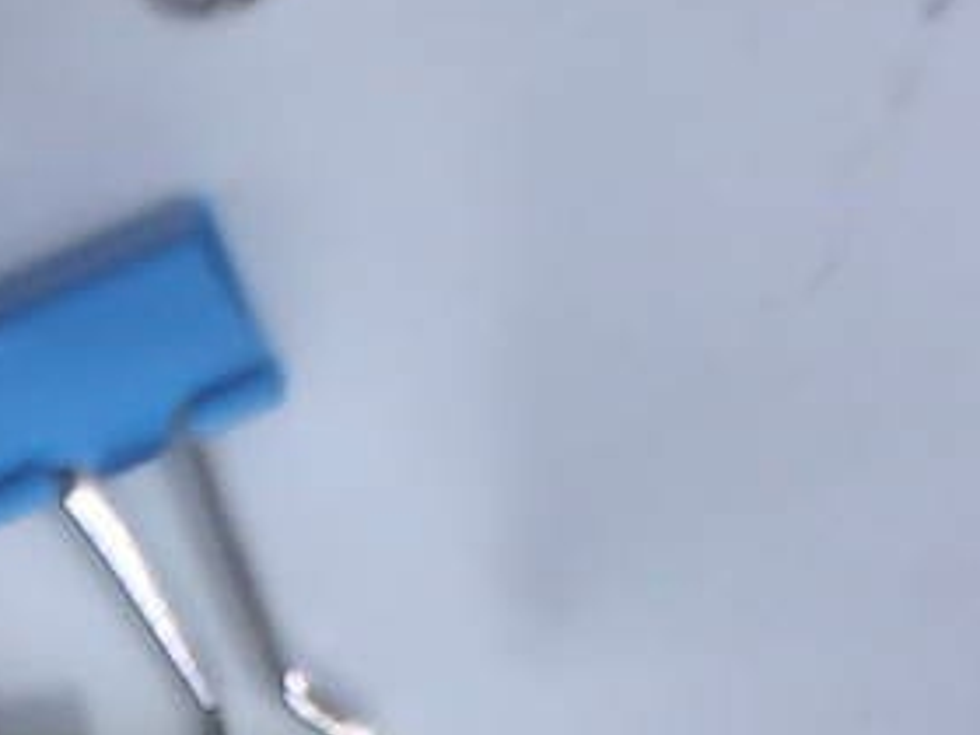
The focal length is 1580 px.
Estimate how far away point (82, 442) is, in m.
0.11
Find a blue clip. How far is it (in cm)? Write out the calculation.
Position in the image: (113, 351)
Endpoints: (28, 271), (118, 472)
Apparent size = sqrt((118 - 28)**2 + (472 - 271)**2) = 220 px
True size ~ 1.6 cm
Distance from the camera = focal length * true size / apparent size = 1580 * 1.6 / 220 = 11.5 cm
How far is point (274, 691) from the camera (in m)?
0.12
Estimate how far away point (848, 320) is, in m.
0.12
